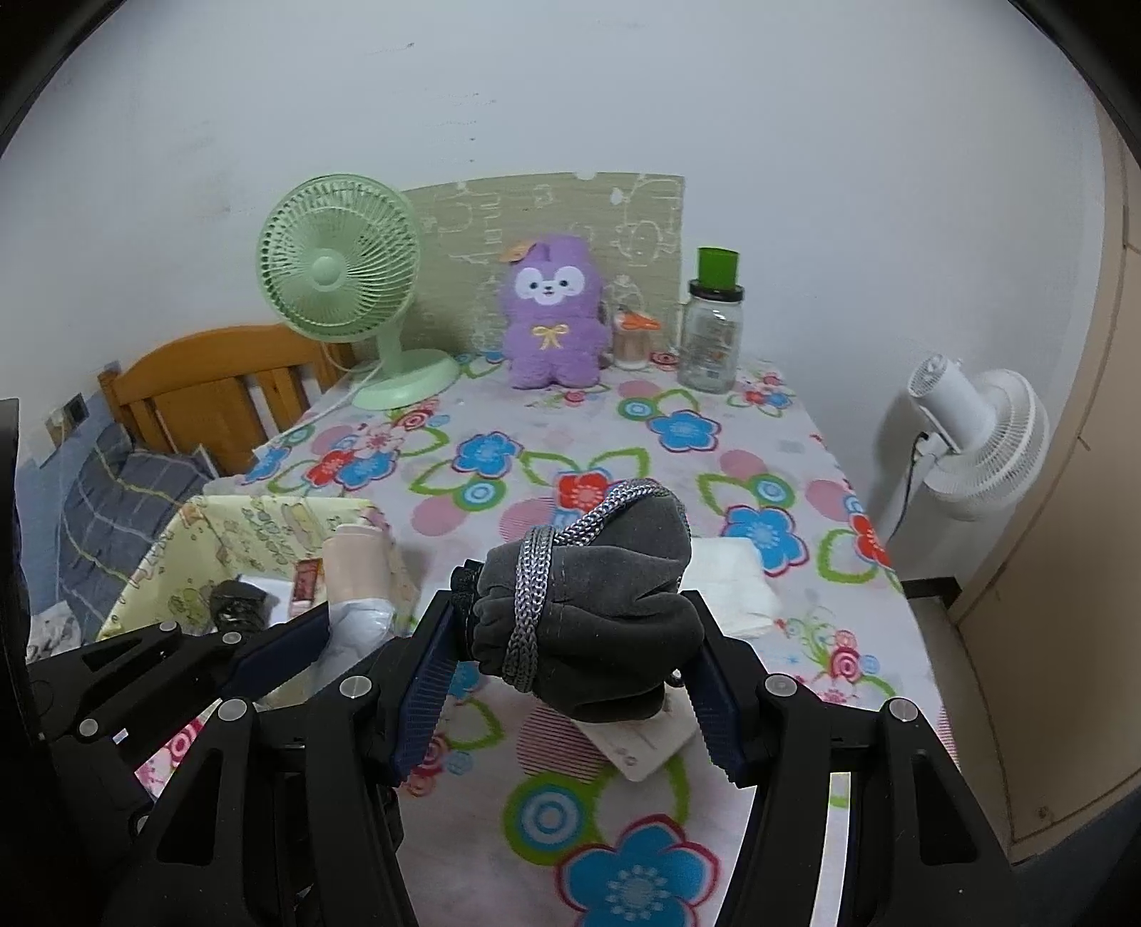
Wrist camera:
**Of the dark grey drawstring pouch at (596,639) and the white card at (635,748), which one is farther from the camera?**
the white card

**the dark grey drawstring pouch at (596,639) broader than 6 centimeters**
no

